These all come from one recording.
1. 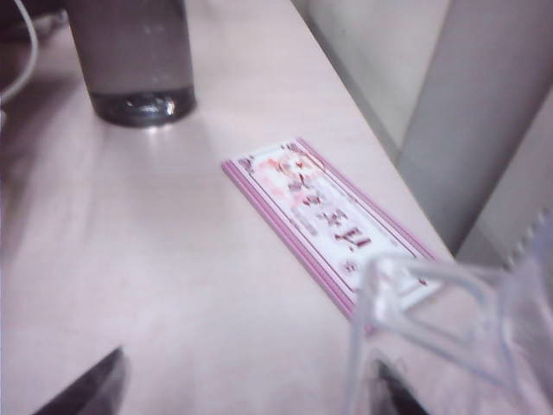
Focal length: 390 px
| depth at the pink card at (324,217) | 8 in |
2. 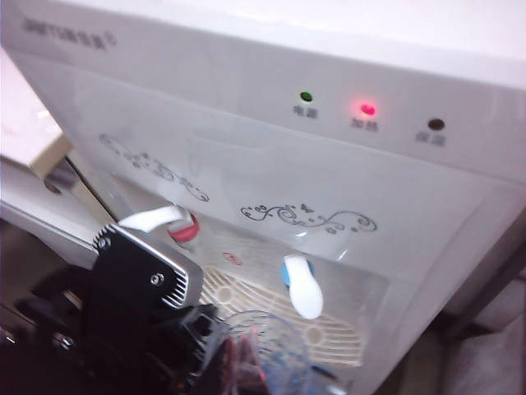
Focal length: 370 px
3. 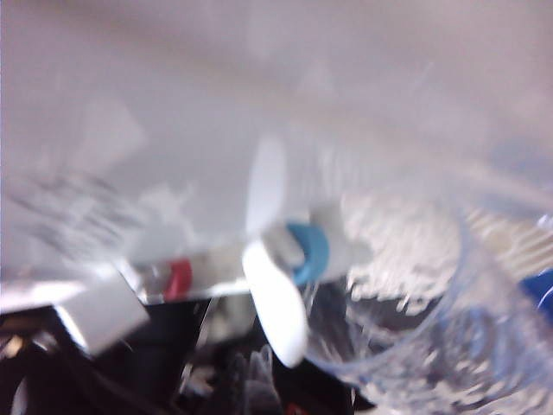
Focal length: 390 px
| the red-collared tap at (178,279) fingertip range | 5 in |
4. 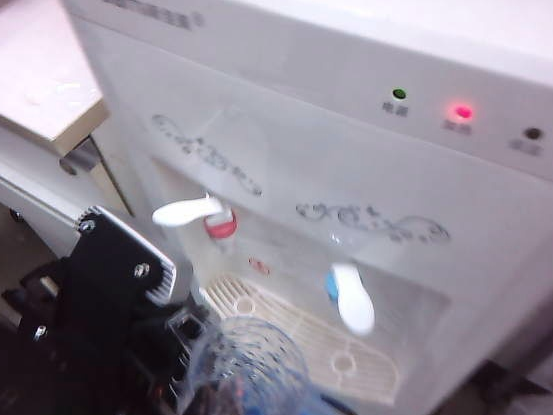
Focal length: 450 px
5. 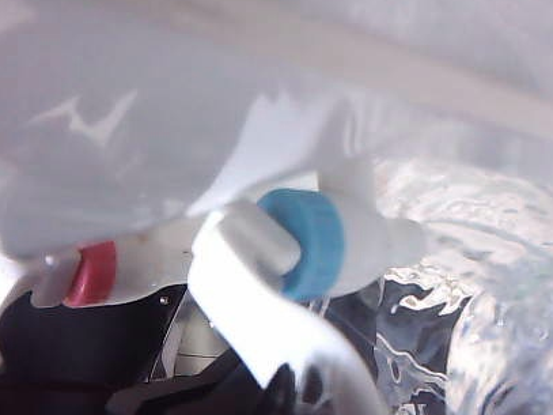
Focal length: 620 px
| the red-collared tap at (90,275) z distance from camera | 8 in |
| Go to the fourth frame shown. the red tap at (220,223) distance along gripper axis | 9 in |
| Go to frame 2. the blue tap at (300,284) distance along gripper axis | 5 in |
